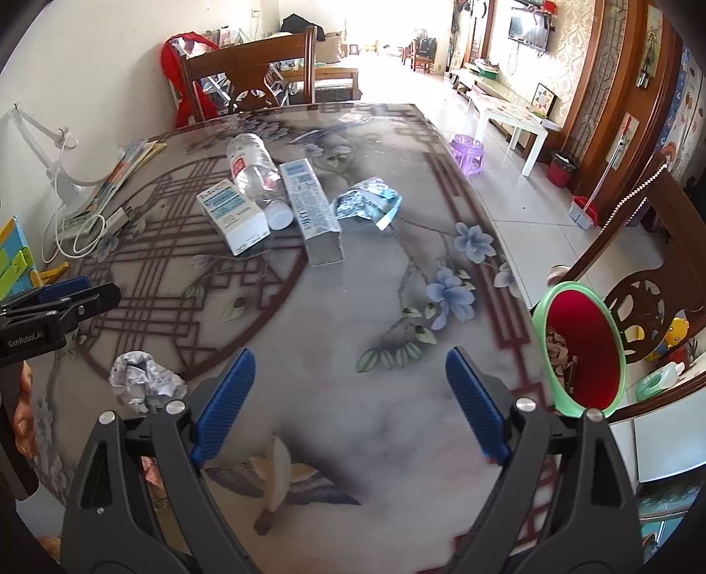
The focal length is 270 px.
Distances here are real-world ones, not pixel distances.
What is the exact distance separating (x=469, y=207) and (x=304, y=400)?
0.31 m

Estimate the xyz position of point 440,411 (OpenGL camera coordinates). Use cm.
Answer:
(7.4, -11.2, -19.8)

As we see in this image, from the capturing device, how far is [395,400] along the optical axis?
0.676 feet

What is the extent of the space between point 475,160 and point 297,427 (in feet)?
6.08

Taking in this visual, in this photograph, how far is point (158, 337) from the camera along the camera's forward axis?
0.23m

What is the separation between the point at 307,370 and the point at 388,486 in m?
0.12

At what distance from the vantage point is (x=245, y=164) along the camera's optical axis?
303 mm

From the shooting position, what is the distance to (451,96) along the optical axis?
8.915 feet

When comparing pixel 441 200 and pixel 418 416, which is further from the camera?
pixel 441 200

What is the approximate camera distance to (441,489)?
15.9 centimetres

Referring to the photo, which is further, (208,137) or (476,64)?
(476,64)

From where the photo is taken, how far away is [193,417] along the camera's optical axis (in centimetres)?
6.6

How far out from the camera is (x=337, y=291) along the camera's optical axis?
267 millimetres

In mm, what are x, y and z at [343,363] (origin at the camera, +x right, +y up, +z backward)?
(-7, -74, -225)

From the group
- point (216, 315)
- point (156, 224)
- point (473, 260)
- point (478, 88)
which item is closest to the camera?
point (216, 315)

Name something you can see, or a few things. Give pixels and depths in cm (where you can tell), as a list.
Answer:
- purple stool (467,152): 149.9 cm
- TV (527,22)
- wooden chair (247,70): 56.8 cm

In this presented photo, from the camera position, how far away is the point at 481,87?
2255mm

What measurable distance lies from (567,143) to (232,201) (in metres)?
2.56
